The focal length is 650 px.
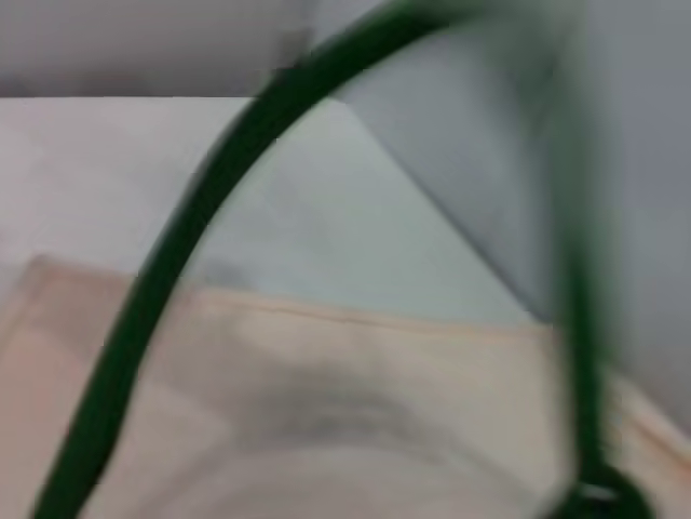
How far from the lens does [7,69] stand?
2.069ft

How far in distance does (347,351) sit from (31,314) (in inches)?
7.19

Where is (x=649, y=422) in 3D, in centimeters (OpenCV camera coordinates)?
(17.5, 9.5, 39.0)

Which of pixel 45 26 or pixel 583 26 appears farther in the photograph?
pixel 45 26

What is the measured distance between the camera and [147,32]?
0.669 metres

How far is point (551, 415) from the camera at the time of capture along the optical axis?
1.254ft

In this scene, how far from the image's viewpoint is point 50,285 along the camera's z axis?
40.1cm

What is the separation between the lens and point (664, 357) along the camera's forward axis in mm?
387

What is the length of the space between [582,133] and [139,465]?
1.072 ft

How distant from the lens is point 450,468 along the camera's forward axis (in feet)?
1.105

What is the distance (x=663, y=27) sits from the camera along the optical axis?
0.354 meters

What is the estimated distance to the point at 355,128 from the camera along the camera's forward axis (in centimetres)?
65.2

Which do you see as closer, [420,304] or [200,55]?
[420,304]

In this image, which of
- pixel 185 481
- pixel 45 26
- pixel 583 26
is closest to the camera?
pixel 185 481

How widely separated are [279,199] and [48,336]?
0.214 metres

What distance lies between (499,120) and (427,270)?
0.405 feet

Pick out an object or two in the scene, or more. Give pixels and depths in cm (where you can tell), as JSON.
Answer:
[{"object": "green handle", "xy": [151, 314]}, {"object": "cream fabric", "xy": [281, 388], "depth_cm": 36.0}]

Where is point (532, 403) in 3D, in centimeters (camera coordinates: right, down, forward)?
(10.6, 8.4, 38.8)
